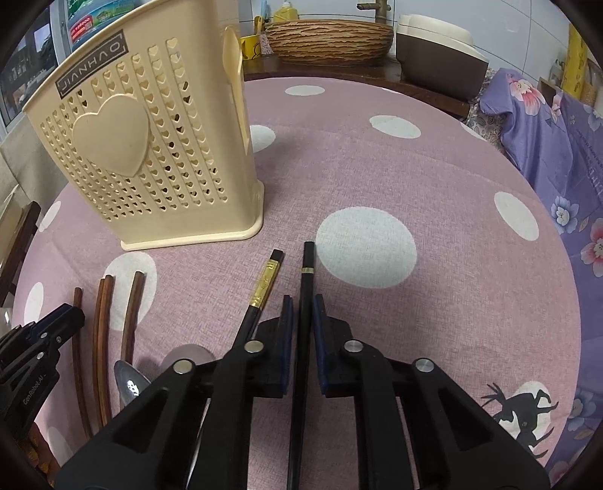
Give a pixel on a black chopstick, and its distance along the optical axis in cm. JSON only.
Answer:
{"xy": [307, 271], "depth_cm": 14.0}

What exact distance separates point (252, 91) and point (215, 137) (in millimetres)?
372

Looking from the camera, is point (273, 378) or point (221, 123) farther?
point (221, 123)

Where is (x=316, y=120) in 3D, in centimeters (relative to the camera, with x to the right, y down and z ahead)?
(1.9, -15.9, 27.1)

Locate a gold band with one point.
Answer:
(264, 283)

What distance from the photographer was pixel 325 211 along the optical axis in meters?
0.176

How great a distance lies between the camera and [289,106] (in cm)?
30.8

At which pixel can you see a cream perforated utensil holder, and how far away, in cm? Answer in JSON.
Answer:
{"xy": [151, 151], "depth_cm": 9.6}

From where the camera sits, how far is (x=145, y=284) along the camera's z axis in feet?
0.470

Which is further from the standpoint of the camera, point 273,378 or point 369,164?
point 369,164

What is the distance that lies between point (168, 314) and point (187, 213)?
69 millimetres

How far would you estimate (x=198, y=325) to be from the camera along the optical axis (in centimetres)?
12.7

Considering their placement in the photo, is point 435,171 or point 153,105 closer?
point 153,105

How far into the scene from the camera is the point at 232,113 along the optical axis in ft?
0.315

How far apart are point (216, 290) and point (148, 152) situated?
0.307 ft

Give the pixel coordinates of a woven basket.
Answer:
(328,38)

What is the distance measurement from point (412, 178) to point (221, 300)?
19.3 centimetres

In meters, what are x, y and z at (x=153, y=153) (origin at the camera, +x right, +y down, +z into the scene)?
(-0.078, -0.047, 0.097)

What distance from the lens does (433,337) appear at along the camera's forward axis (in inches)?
4.52

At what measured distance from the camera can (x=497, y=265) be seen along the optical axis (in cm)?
13.8

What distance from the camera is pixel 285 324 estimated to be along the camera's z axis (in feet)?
0.296
